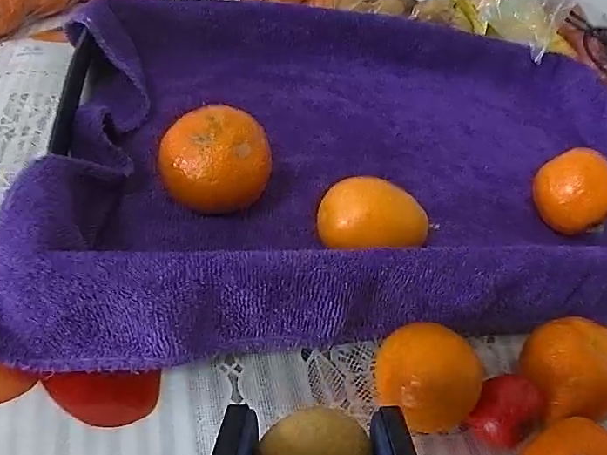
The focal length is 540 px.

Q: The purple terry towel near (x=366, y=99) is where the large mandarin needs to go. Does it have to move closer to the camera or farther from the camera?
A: Farther
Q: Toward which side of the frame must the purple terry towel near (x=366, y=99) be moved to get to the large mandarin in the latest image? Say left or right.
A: Left
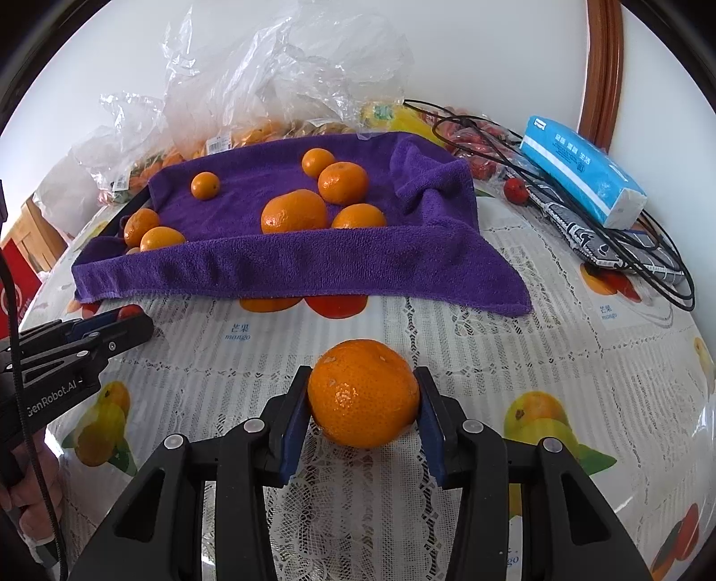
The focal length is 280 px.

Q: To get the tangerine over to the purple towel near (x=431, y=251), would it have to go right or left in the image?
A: Right
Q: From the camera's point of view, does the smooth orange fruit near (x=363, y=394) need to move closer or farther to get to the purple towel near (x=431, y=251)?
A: Farther
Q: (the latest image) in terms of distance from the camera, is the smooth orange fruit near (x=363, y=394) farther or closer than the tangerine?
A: Closer
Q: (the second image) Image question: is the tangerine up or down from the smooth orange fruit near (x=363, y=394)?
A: Up
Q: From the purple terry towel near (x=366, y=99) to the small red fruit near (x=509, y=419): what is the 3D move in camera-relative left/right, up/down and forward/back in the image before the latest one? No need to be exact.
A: Right: 3 centimetres, then down: 14 centimetres, then back: 13 centimetres
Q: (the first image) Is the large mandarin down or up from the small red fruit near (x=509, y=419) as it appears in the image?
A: Up
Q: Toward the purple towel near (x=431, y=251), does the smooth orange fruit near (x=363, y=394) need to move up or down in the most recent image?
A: Up
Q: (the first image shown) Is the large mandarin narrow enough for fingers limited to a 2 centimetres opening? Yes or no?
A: No
